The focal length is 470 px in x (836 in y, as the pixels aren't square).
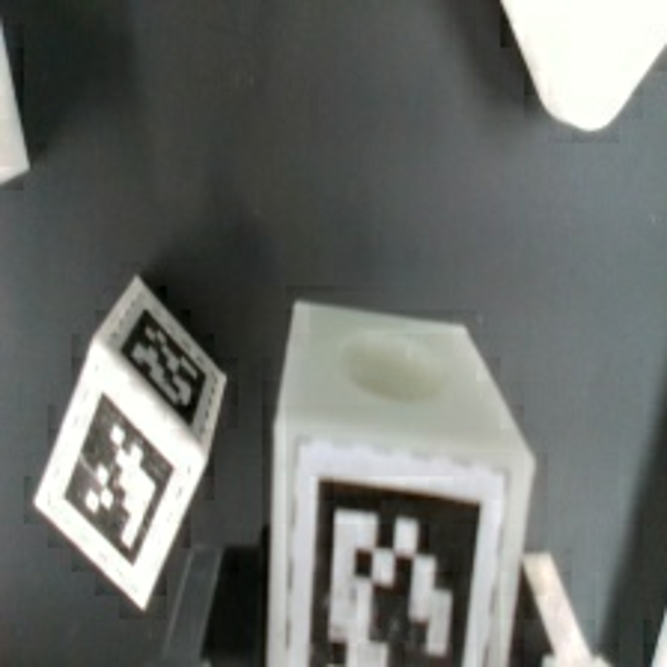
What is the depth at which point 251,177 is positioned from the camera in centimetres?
13.4

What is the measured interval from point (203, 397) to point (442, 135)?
0.08 metres

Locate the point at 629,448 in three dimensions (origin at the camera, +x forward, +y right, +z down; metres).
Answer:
(0.158, 0.098, 0.023)

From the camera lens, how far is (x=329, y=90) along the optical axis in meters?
0.13

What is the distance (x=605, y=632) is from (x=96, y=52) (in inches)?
7.79

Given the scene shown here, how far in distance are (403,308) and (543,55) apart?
54mm

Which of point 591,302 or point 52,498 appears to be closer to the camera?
point 52,498

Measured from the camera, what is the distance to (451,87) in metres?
0.13

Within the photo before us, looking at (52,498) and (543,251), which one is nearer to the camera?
(52,498)

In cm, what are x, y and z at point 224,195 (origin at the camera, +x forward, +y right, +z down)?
(13.5, -3.2, -2.1)

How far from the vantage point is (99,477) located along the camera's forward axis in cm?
11.7

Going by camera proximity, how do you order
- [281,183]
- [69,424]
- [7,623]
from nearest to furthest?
[69,424] < [281,183] < [7,623]

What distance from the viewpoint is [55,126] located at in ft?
0.42

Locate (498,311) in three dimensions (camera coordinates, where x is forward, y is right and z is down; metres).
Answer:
(0.147, 0.050, -0.003)

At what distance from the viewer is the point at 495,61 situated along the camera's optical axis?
133 millimetres

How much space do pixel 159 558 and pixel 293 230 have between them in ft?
0.20

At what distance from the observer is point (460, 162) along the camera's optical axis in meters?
0.14

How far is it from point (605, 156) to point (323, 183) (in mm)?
84

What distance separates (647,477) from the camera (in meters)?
0.16

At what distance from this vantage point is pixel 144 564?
4.78 inches

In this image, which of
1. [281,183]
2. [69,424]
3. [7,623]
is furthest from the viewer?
[7,623]

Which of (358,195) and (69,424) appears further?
(358,195)

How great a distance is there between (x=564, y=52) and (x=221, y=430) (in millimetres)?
112
